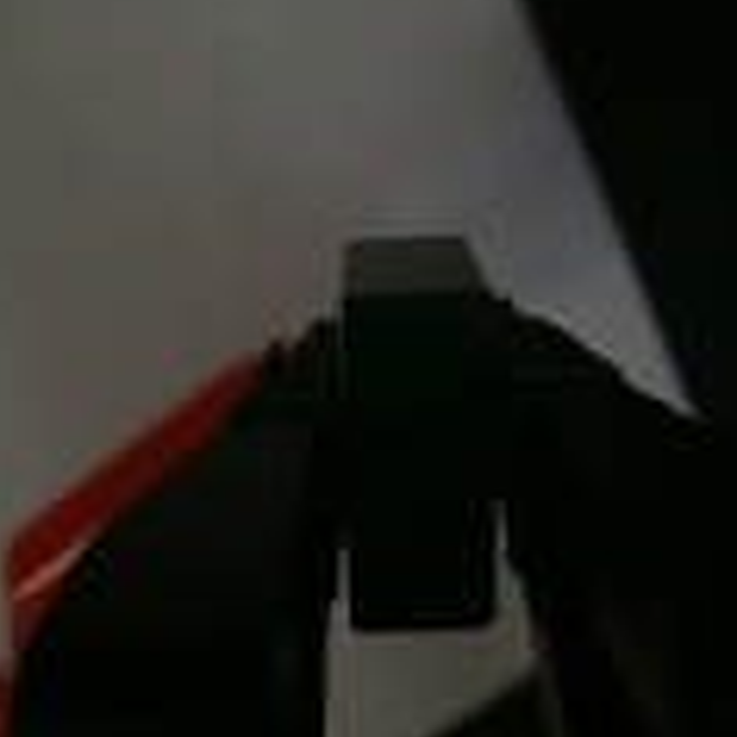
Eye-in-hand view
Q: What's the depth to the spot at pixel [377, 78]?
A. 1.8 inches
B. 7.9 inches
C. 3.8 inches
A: B.
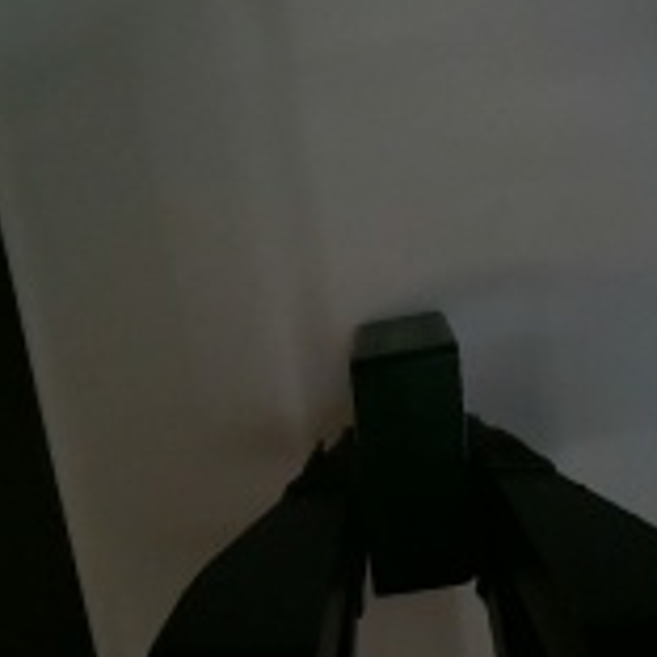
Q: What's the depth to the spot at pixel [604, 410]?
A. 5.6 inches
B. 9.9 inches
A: A.
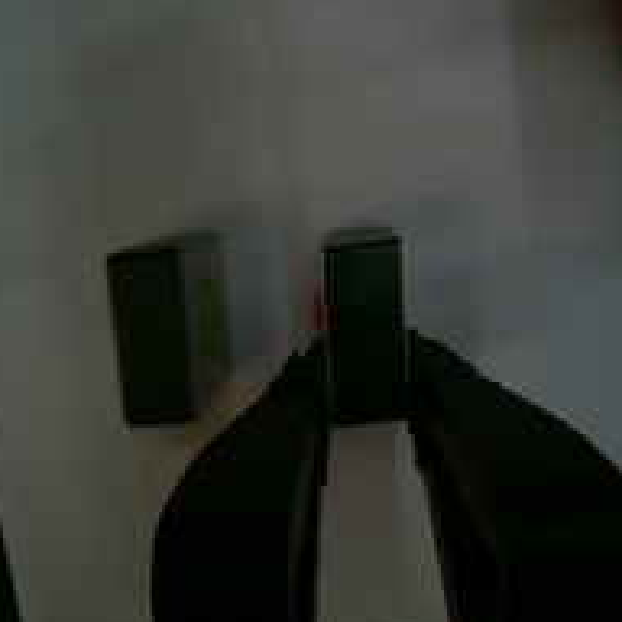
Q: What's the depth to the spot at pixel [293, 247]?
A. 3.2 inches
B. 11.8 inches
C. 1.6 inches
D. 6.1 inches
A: D.
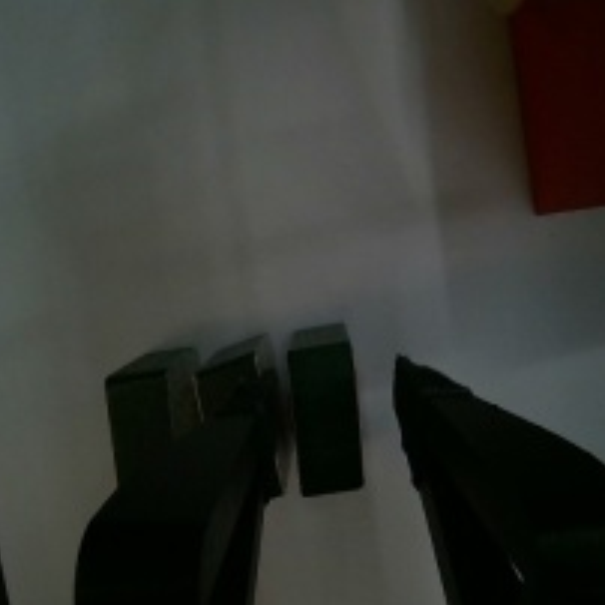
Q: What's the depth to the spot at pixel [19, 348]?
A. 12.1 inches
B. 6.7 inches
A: B.
